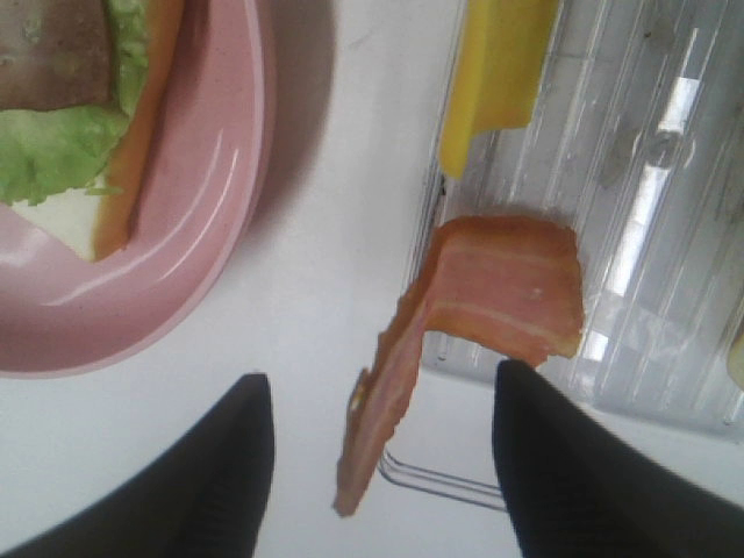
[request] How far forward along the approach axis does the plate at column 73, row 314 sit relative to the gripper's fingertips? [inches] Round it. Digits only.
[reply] 4
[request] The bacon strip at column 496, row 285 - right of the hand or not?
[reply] yep
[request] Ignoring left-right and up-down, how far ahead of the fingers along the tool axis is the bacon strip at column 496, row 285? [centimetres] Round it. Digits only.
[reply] 7
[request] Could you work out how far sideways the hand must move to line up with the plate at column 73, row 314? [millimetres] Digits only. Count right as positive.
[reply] -108
